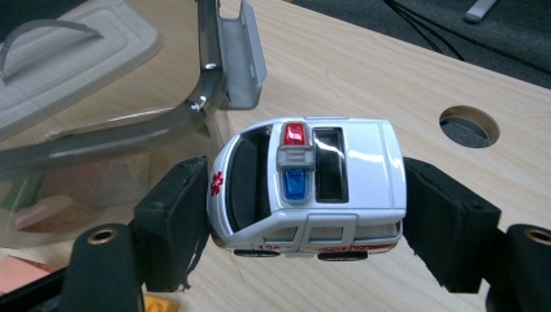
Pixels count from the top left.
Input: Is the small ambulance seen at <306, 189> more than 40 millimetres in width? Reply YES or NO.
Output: YES
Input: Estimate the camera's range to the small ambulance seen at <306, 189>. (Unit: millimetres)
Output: approximately 74 millimetres
